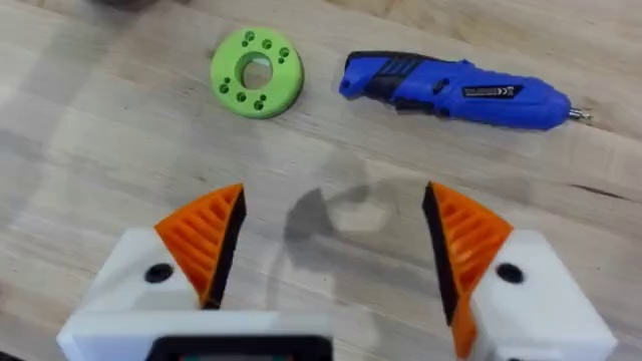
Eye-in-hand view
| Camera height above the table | 36.9 cm |
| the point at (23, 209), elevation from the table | 0.0 cm |
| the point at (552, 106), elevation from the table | 4.0 cm |
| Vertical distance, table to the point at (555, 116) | 3.6 cm |
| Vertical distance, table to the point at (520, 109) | 3.8 cm |
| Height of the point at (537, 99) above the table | 4.1 cm |
